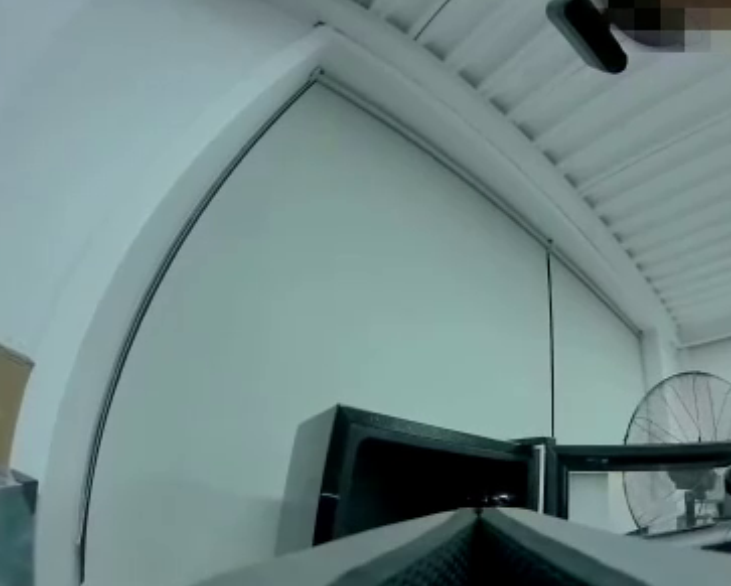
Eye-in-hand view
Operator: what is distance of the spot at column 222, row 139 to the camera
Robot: 41.0 in
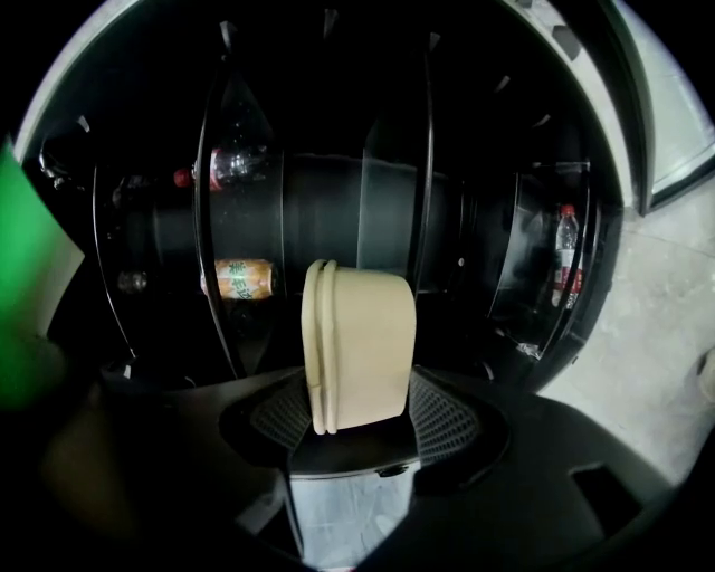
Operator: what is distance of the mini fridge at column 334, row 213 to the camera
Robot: 12.0 in
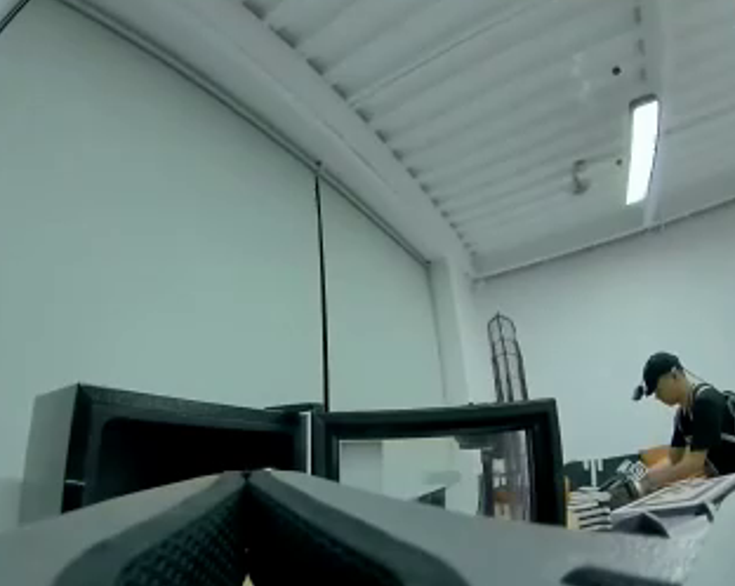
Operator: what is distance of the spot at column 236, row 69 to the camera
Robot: 63.3 in
